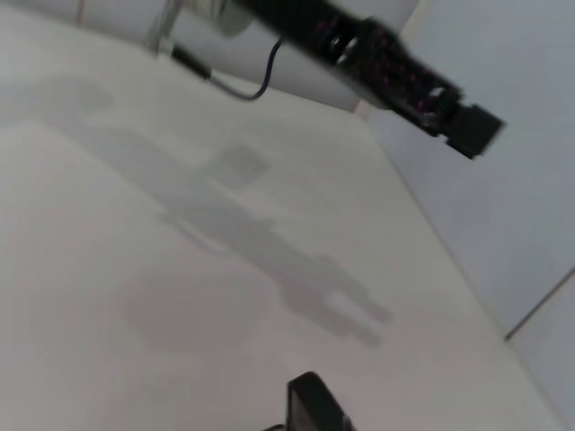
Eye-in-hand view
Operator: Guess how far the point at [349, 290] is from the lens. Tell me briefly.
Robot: That's 46.1 cm.
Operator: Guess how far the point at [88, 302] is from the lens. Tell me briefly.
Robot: That's 34.8 cm.
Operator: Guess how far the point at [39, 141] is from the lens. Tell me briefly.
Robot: That's 44.1 cm.
